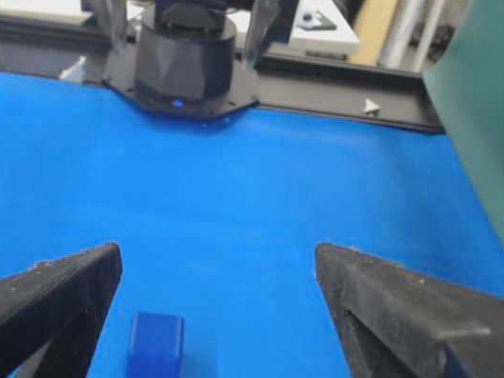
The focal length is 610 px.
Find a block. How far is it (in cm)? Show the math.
Pixel: (155, 348)
Edges: (129, 348), (182, 354)
Span in pixels = sqrt((182 - 129)^2 + (354 - 348)^2) = 53 px
Actual span: about 3.7 cm
Depth = focal length * actual span / span in pixels = 610 * 3.7 / 53 = 42.6 cm
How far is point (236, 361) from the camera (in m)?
0.482
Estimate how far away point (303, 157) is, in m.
0.738
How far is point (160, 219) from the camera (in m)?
0.603
